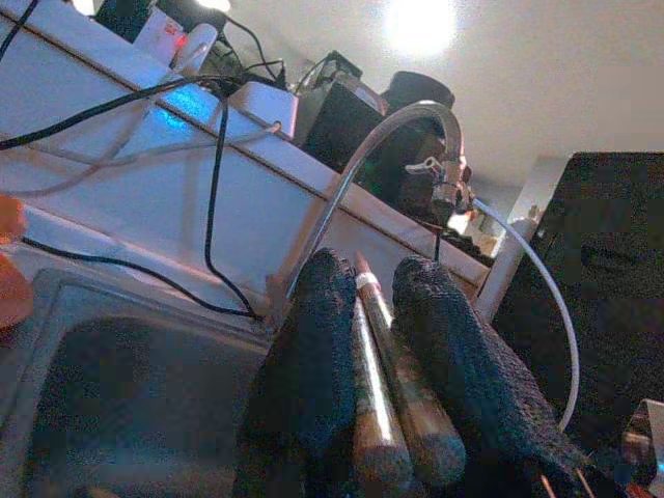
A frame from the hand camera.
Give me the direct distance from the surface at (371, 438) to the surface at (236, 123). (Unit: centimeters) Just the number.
50.6
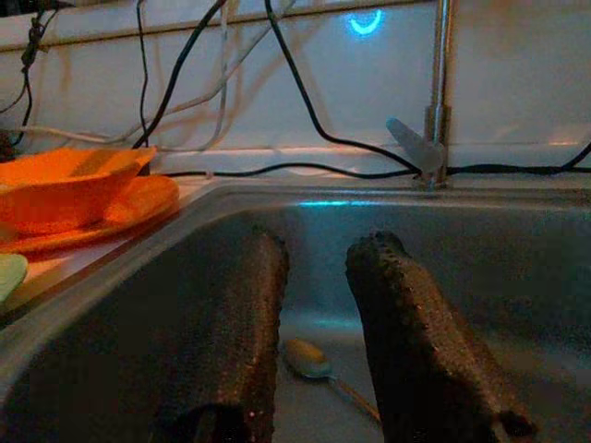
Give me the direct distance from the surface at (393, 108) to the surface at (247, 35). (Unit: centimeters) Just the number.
21.2
